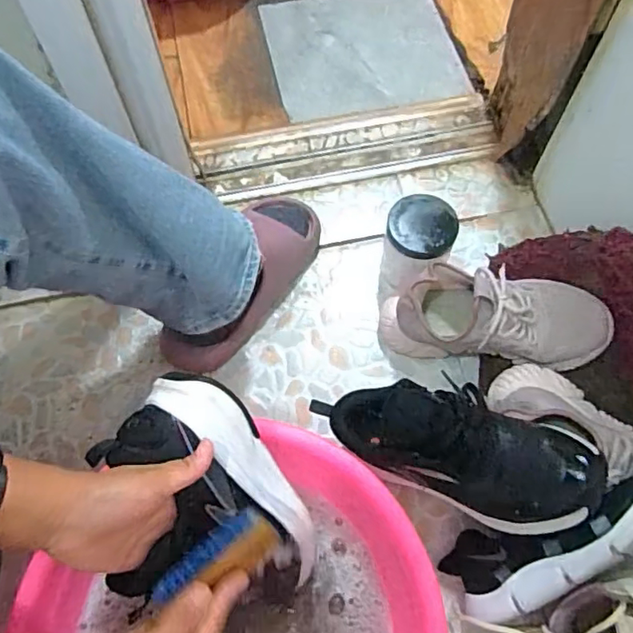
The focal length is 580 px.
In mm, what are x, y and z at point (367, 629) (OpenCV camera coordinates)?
(48, 297, 549)

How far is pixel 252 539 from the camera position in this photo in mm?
441

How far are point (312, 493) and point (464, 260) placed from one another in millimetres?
358

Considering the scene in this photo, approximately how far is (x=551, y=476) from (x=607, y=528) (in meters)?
0.063

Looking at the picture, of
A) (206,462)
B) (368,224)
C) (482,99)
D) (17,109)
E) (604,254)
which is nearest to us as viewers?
(17,109)

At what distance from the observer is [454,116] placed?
2.805ft

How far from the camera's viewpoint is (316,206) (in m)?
0.789

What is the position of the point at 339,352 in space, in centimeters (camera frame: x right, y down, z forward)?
(2.8, 4.5, 71.8)

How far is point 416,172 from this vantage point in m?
0.809

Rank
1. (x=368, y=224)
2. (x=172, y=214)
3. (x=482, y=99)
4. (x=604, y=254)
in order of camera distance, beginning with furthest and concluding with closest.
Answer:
(x=482, y=99), (x=368, y=224), (x=604, y=254), (x=172, y=214)

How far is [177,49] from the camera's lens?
0.910 m

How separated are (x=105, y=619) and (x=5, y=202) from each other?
399 mm

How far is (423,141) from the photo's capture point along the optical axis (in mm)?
836

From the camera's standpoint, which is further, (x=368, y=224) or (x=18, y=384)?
(x=368, y=224)

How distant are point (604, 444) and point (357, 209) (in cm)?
42.4

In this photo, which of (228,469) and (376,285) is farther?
(376,285)

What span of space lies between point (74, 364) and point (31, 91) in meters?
0.396

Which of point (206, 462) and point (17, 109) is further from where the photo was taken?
point (206, 462)

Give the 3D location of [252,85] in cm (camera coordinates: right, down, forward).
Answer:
(-10.0, -36.1, 90.7)

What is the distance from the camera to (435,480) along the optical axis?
543 millimetres

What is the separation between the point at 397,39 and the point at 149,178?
0.629m

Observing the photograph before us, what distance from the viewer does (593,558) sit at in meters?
0.507

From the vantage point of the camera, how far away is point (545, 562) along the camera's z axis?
1.730 ft
